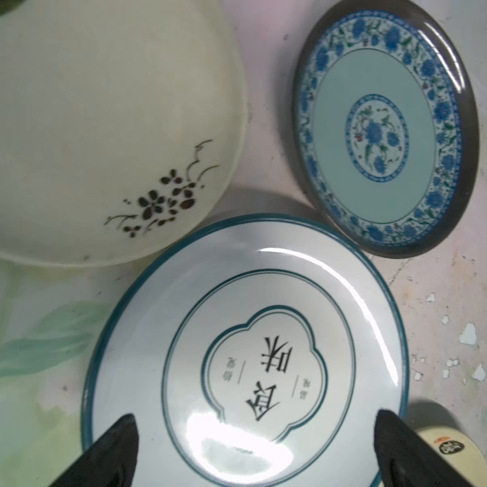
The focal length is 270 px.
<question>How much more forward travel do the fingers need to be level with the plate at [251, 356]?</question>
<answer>0.057 metres</answer>
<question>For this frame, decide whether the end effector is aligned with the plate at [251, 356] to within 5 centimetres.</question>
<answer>yes</answer>
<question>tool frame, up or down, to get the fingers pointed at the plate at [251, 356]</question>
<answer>down</answer>
